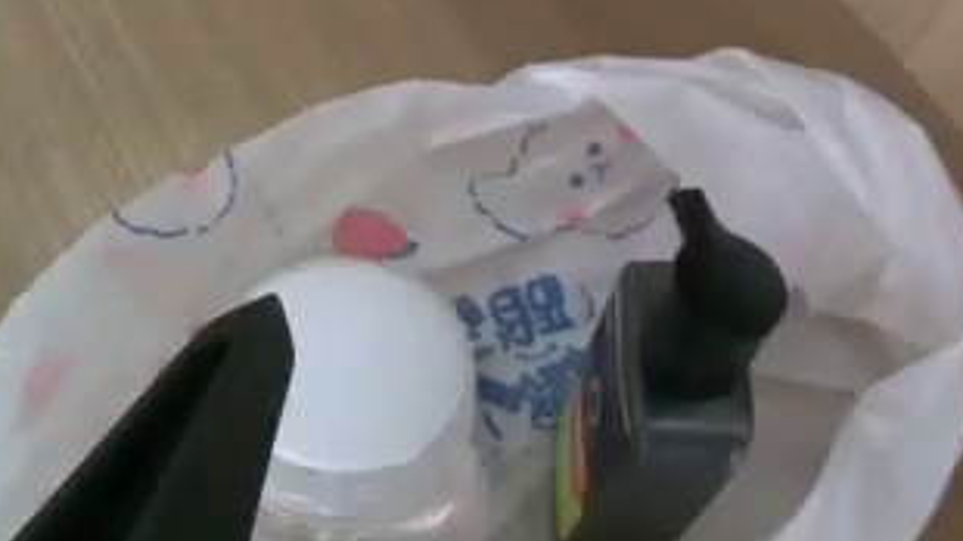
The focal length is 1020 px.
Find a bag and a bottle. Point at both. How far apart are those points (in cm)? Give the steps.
Bag: pixel (476, 181), depth ~ 38.6 cm
Bottle: pixel (657, 408), depth ~ 27.6 cm
Gap in the image plane ~ 10.4 cm
Depth gap = 38.6 - 27.6 = 11.0 cm
Straight-line distance = sqrt(gap in the image plane**2 + depth gap**2) = sqrt(10.4**2 + 11.0**2) = 15.1 cm
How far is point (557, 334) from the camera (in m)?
0.390
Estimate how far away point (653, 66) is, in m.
0.375
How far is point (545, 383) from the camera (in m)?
0.383
